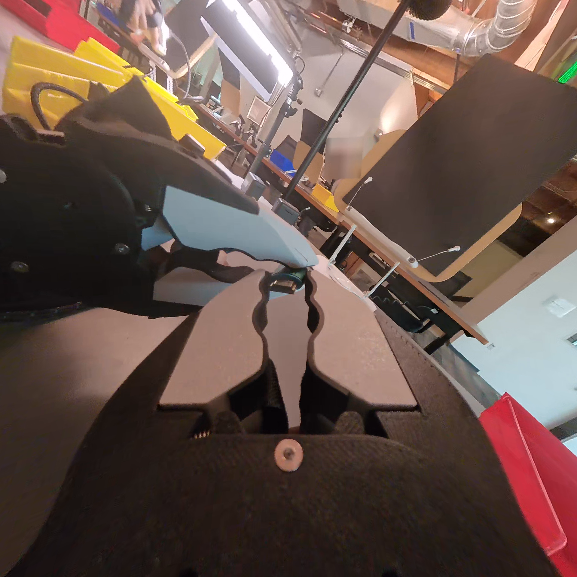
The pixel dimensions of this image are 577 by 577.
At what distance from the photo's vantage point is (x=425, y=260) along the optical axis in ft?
1.697

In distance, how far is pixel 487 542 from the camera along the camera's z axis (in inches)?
1.56

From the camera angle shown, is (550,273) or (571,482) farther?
(550,273)

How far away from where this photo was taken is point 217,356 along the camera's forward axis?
0.076 metres

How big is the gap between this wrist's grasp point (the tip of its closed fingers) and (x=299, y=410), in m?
0.163

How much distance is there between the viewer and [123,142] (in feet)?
0.291

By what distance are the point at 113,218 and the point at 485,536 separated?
14.3 centimetres

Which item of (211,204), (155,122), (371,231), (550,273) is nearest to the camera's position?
(211,204)

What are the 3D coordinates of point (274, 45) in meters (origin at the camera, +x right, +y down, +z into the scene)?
(-0.038, -0.679, 0.676)

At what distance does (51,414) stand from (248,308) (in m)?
0.137

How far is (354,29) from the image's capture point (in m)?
3.427

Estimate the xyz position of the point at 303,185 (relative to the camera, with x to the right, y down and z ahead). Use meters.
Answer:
(0.143, -0.984, 2.322)

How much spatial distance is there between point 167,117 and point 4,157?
567mm

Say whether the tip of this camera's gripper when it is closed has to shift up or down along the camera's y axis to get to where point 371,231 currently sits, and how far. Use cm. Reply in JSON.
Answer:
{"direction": "up", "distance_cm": 12.3}

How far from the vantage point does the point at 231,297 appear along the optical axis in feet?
0.337

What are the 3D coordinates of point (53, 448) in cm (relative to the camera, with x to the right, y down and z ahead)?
(-12.2, 8.3, 12.6)

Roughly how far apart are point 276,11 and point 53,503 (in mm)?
6209

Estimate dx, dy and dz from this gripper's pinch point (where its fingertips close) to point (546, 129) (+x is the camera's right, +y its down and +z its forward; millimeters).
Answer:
(507, -305, 332)

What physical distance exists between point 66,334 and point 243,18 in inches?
35.15

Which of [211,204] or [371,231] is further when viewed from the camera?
[371,231]

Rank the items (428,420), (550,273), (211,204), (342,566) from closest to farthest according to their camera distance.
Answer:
1. (342,566)
2. (428,420)
3. (211,204)
4. (550,273)

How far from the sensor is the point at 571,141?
459 millimetres

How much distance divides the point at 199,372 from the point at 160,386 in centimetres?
1.1

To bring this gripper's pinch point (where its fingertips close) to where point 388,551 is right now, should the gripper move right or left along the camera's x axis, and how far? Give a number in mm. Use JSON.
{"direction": "right", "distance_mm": 16}

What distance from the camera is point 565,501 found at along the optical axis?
32.7cm

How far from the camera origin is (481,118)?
1.705 feet
